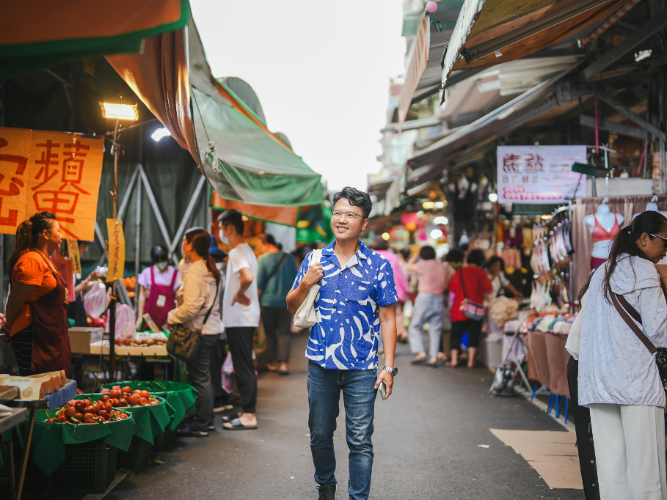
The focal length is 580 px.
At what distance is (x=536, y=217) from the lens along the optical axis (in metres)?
11.3

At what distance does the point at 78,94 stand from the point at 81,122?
40cm

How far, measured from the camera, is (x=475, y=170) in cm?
1363

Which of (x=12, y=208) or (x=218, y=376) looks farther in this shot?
(x=218, y=376)

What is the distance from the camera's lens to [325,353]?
146 inches

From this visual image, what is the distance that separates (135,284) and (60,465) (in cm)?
540

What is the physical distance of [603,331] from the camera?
3.69m

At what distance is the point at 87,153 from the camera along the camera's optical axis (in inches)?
231

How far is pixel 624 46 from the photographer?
228 inches

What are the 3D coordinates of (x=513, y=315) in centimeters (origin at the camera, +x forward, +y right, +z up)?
(1014, 314, -115)

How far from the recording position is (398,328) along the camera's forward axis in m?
15.1

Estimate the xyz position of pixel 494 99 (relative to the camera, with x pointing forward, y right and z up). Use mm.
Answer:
(10222, 2830, 2658)

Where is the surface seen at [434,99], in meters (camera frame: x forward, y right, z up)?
(19.43, 3.37, 5.07)

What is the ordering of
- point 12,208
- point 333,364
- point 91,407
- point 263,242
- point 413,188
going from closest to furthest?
point 333,364 → point 91,407 → point 12,208 → point 263,242 → point 413,188

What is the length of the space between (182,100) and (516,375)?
7528 millimetres

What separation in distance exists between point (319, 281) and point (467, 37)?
182cm

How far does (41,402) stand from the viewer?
3262 mm

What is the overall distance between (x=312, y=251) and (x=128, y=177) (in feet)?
20.9

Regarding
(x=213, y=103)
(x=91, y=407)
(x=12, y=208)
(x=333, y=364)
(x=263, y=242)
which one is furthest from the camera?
(x=263, y=242)

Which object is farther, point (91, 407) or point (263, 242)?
point (263, 242)

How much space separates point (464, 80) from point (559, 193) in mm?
2427

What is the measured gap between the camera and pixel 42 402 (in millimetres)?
3283

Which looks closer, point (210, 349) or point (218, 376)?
point (210, 349)
